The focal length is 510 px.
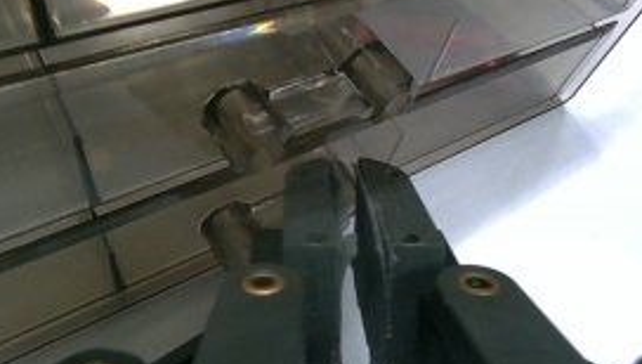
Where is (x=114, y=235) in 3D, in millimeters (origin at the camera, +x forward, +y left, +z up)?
(90, 37, -10)

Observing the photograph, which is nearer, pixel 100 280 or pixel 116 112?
pixel 116 112

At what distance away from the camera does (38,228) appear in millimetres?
78

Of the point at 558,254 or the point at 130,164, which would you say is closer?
the point at 130,164

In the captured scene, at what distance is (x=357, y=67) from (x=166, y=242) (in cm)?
5.1

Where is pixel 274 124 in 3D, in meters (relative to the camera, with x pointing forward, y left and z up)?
(0.076, 0.007, 0.009)

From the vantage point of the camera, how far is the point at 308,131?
3.34 inches

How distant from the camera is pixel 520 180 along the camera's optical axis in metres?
0.155

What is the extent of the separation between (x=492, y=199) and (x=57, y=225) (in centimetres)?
11.4

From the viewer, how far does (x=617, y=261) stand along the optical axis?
0.479 ft

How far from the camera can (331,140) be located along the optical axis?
97 mm

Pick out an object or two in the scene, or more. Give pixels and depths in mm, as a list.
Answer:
- lowest drawer knob (234, 230): 90 mm

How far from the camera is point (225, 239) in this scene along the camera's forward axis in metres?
0.089

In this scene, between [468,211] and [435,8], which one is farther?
[468,211]

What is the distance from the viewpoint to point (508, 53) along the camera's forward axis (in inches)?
4.91

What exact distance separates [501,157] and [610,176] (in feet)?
0.119

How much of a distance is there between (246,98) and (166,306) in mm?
57

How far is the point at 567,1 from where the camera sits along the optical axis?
4.76 inches
